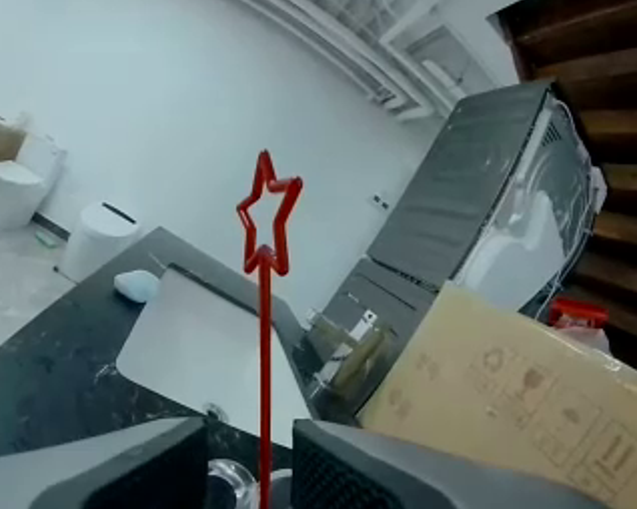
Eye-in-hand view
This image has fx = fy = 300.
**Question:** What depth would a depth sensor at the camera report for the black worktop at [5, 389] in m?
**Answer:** 0.13

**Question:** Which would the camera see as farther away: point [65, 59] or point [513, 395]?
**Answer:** point [65, 59]

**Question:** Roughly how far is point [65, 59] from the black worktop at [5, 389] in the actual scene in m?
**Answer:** 3.04

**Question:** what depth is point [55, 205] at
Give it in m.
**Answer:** 1.96

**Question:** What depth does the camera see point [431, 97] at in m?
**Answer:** 2.36

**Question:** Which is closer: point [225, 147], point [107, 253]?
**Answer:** point [107, 253]

